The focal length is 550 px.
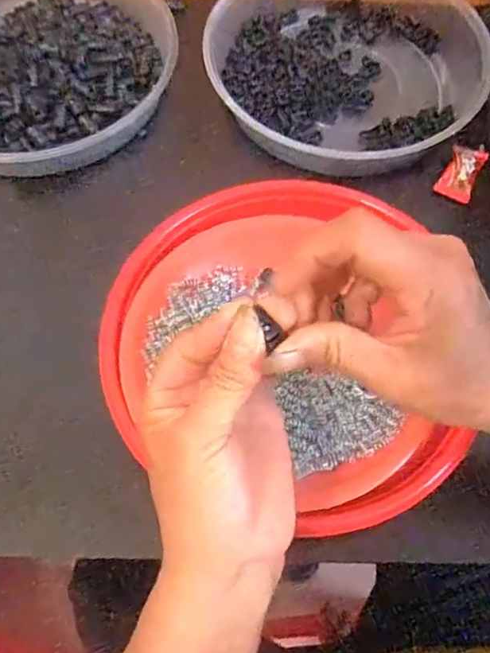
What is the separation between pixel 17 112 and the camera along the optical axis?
0.440 meters

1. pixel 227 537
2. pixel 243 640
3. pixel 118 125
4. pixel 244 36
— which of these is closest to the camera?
pixel 227 537

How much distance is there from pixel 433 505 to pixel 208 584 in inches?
8.60

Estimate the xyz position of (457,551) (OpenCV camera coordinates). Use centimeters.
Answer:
(14.5, 15.3, 36.4)

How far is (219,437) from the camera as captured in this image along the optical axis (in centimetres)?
21.4

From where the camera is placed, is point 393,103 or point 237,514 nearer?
point 237,514

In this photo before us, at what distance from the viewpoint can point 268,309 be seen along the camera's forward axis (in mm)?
226

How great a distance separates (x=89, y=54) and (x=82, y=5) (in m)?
0.086

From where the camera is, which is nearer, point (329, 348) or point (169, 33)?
point (329, 348)

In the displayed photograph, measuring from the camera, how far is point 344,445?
0.326 metres

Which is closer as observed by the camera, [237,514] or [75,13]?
[237,514]

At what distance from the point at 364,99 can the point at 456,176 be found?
0.352 ft

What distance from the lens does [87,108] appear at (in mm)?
443

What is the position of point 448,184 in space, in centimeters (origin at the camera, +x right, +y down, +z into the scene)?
(15.9, -11.1, 43.3)

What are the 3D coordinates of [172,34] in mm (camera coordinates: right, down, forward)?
(-59, -236, 465)

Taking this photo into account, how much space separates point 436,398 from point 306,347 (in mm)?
57

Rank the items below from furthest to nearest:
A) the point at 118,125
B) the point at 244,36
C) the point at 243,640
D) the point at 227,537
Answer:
the point at 244,36 > the point at 118,125 > the point at 243,640 > the point at 227,537

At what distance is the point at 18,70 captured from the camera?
1.506ft

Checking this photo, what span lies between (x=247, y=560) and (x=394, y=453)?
131mm

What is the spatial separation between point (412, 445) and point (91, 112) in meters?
0.344

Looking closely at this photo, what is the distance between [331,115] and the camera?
0.467 metres

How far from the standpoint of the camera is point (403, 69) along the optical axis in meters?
0.494

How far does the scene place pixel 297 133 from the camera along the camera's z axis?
1.491 feet
